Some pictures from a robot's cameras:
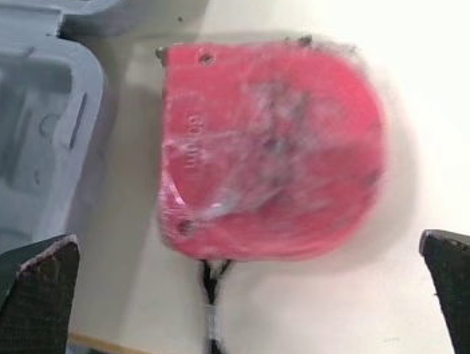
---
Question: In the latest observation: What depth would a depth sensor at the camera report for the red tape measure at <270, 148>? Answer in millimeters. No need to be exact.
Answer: 147

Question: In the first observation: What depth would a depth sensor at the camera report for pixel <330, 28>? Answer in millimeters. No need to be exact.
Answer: 186

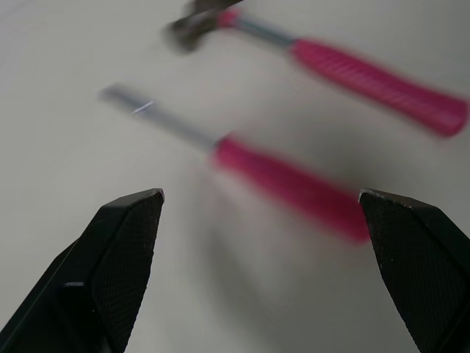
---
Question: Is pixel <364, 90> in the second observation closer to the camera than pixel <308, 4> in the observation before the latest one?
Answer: Yes.

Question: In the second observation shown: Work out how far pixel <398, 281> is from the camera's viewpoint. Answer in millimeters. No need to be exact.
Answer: 77

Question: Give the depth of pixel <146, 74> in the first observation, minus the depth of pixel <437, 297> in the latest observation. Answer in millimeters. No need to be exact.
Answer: 122

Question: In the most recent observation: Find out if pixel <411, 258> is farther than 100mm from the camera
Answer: No.

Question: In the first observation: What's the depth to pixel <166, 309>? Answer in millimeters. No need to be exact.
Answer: 164

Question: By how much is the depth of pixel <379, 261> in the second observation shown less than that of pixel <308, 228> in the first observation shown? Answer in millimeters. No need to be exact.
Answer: 57

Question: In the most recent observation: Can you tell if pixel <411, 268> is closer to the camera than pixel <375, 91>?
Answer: Yes.

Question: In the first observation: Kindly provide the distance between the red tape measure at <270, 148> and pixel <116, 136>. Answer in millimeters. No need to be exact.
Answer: 61

